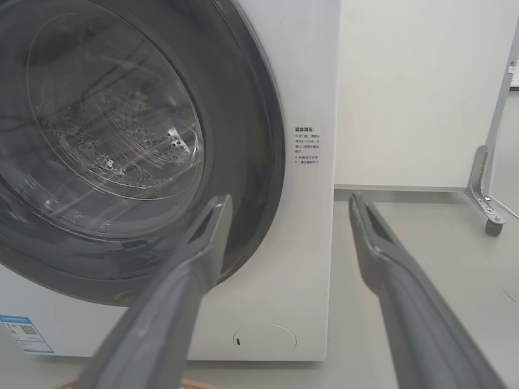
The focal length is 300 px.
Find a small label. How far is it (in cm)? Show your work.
Pixel: (307, 137)
Edge pixels: (307, 126), (307, 164)
Size in pixels = 164 - 126 = 38 px
Real size ≈ 4.6 cm
Distance from the camera = focal length · real size / size in pixels = 300 · 4.6 / 38 = 36.3 cm
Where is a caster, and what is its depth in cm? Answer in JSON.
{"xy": [493, 228], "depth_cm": 92.4}
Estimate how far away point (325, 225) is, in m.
0.419
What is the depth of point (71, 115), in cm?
39.0
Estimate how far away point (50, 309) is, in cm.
49.0
